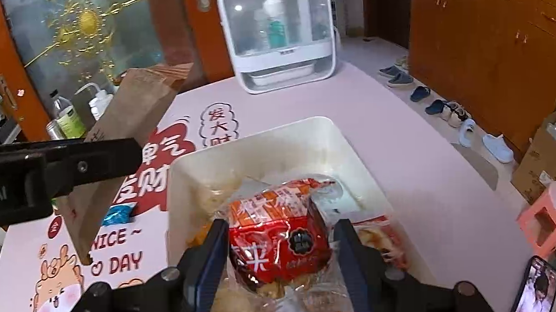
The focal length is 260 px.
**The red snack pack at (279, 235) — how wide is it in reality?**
Around 0.040 m across.

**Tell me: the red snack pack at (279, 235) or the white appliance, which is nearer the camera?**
The closer one is the red snack pack.

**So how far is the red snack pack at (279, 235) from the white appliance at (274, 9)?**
Straight line: 0.569 m.

